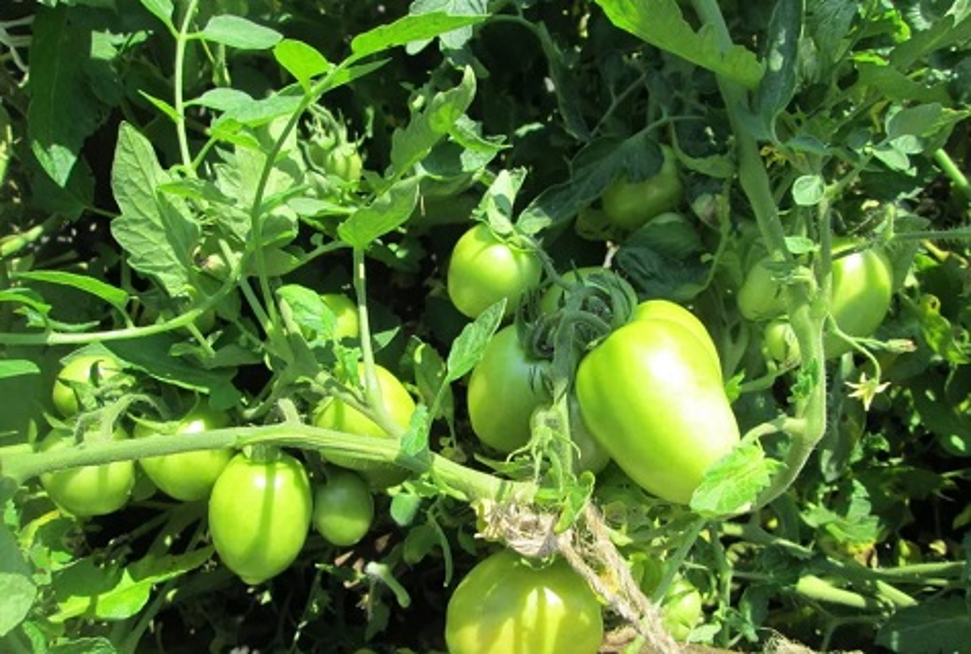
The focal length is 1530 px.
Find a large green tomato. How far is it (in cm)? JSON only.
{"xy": [657, 405], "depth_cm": 60.2}
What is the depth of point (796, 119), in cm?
66.0
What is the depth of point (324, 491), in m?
0.692
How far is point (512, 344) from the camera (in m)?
0.658
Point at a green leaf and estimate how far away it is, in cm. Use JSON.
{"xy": [60, 92], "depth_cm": 71.6}
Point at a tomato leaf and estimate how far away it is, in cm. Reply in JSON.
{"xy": [734, 483], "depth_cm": 57.7}
